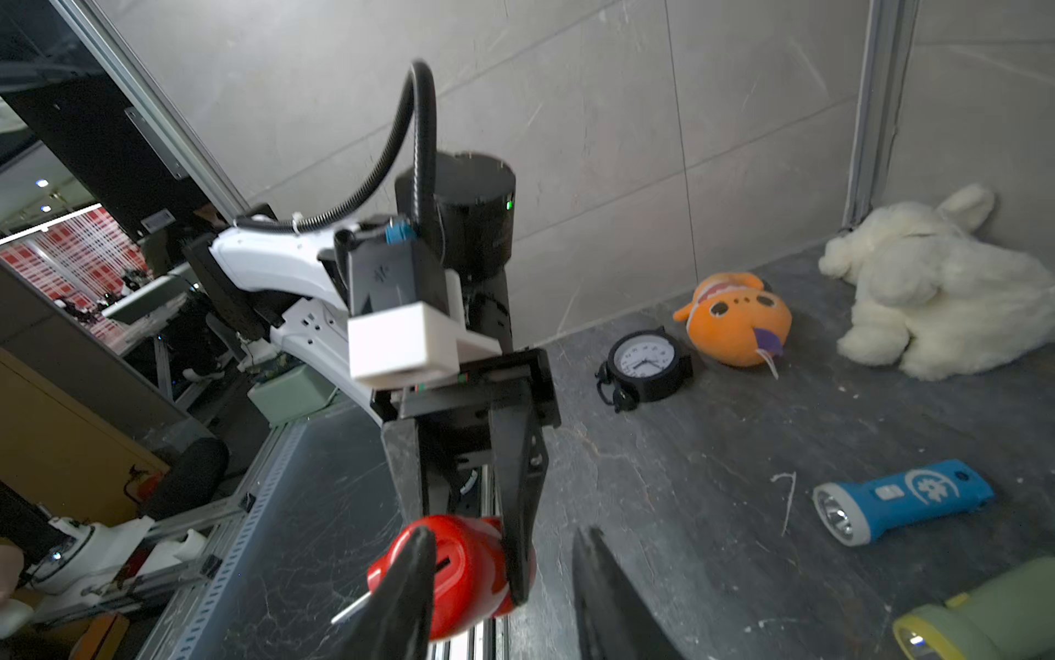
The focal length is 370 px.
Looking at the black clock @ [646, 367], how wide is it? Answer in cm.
14.0cm

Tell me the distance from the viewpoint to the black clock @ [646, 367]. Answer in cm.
53.5cm

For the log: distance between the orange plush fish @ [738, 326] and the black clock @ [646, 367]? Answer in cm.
12.8cm

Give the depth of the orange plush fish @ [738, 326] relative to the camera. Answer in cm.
45.9cm

